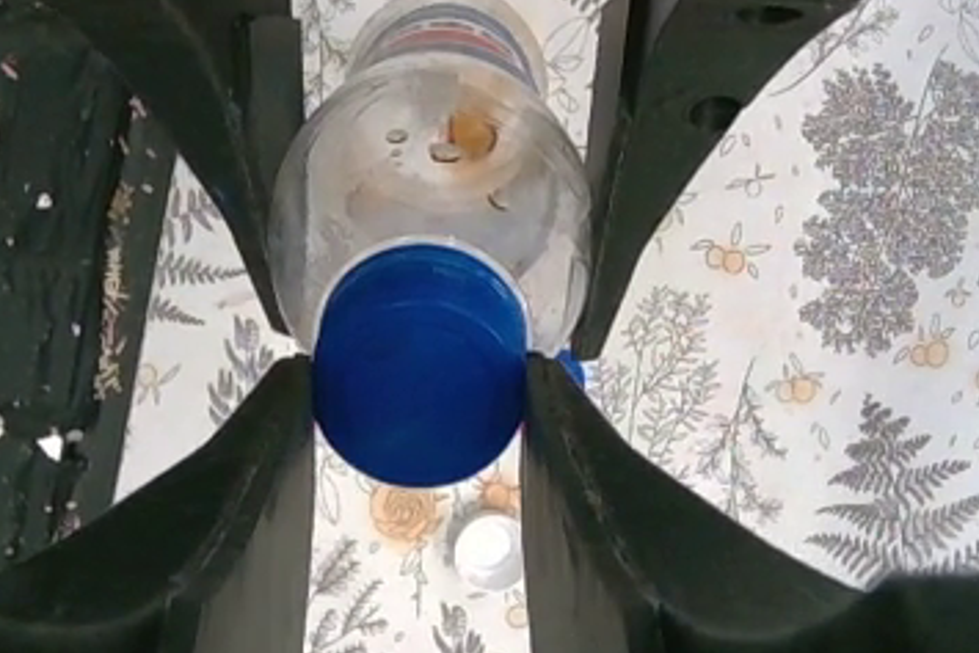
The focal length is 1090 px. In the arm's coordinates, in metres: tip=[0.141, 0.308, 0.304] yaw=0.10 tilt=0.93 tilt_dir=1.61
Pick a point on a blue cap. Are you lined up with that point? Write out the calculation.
Blue cap: pixel (417, 365)
Going straight down, the gripper lands at: (423, 380)
Error right in the picture ≈ -0.001 m
Error up in the picture ≈ 0.002 m
Picture right, in the arm's axes = (cos(yaw), sin(yaw)) = (cos(0.10), sin(0.10)) = (0.995, 0.100)
Picture up, in the arm's axes = (-sin(yaw), cos(yaw)) = (-0.100, 0.995)
Move = error right × picture right + error up × picture up = -0.001 × (0.995, 0.100) + 0.002 × (-0.100, 0.995) = (-0.001, 0.002) m
New position = tip + move = (0.141, 0.308) + (-0.001, 0.002) = (0.140, 0.310) m
Length of the move = √((-0.001)² + 0.002²) = 0.002 m
Lined up (within 0.02 m)? 0.002 < 0.02, so yes
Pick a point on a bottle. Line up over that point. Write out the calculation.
Bottle: pixel (428, 194)
Going straight down, the gripper lands at: (423, 380)
Error right in the picture ≈ 0.003 m
Error up in the picture ≈ 0.028 m
Picture right, in the arm's axes = (cos(yaw), sin(yaw)) = (cos(0.10), sin(0.10)) = (0.995, 0.100)
Picture up, in the arm's axes = (-sin(yaw), cos(yaw)) = (-0.100, 0.995)
Move = error right × picture right + error up × picture up = 0.003 × (0.995, 0.100) + 0.028 × (-0.100, 0.995) = (0.000, 0.028) m
New position = tip + move = (0.141, 0.308) + (0.000, 0.028) = (0.141, 0.336) m
Length of the move = √(0.000² + 0.028²) = 0.028 m
Lined up before the move (within 0.02 m)? 0.028 ≥ 0.02, so no
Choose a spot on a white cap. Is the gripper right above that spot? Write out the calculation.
White cap: pixel (483, 552)
Going straight down, the gripper lands at: (423, 380)
Error right in the picture ≈ 0.045 m
Error up in the picture ≈ -0.092 m
Picture right, in the arm's axes = (cos(yaw), sin(yaw)) = (cos(0.10), sin(0.10)) = (0.995, 0.100)
Picture up, in the arm's axes = (-sin(yaw), cos(yaw)) = (-0.100, 0.995)
Move = error right × picture right + error up × picture up = 0.045 × (0.995, 0.100) + (-0.092) × (-0.100, 0.995) = (0.054, -0.087) m
New position = tip + move = (0.141, 0.308) + (0.054, -0.087) = (0.195, 0.221) m
Length of the move = √(0.054² + (-0.087)²) = 0.102 m
Lined up (within 0.02 m)? 0.102 ≥ 0.02, so no
